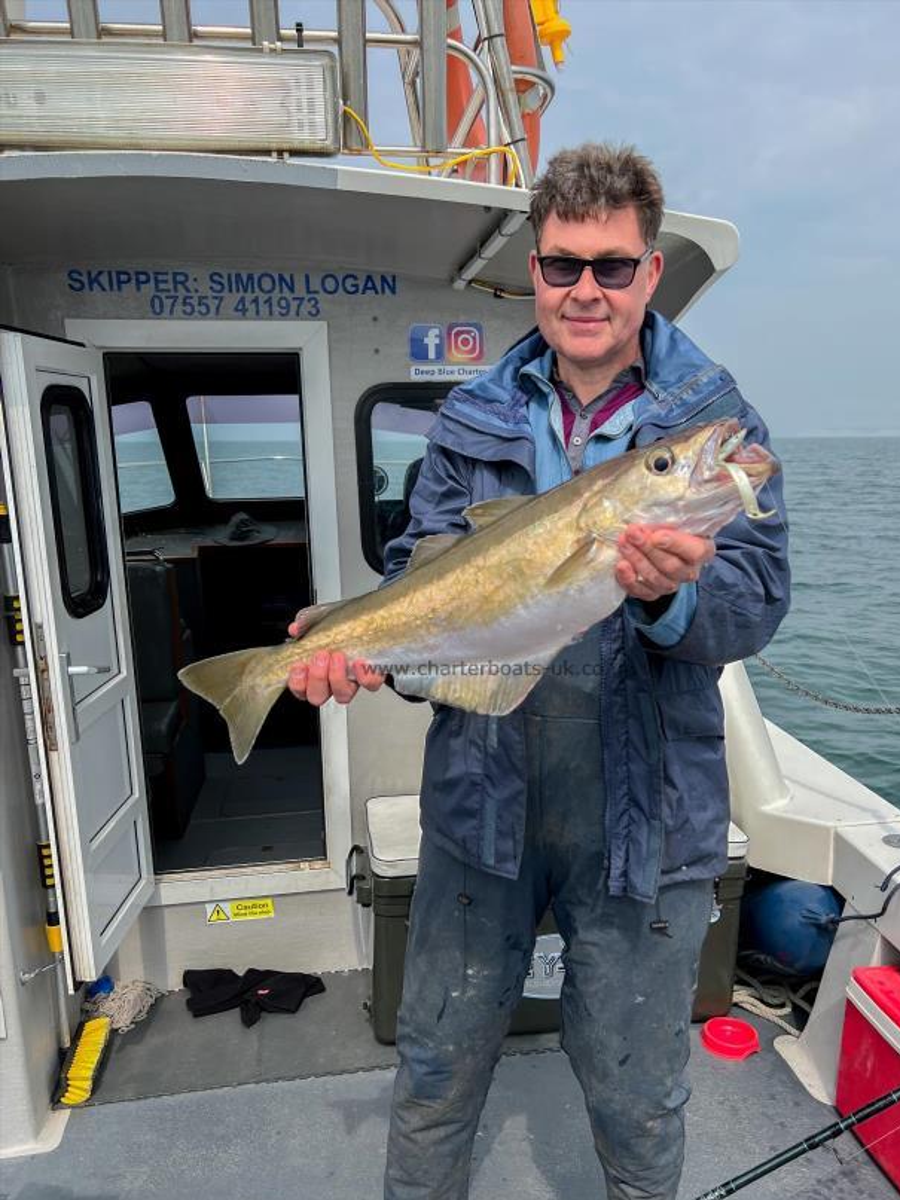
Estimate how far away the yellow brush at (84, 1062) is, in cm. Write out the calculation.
Edges: (99, 1015), (68, 1109)
Physical span across the view ≈ 43.5 cm
Span in pixels = √((99 - 68)² + (1109 - 1015)²) = 99 px
Focal length ≈ 940 px
Distance = focal length × physical span / span in pixels = 940 × 43.5 / 99 = 413.0 cm
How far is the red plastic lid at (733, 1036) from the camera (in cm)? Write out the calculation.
Edges: (700, 1037), (759, 1037)
Physical span across the view ≈ 27.2 cm
Span in pixels = 759 - 700 = 59 px
Distance = focal length × physical span / span in pixels = 940 × 27.2 / 59 = 433.4 cm
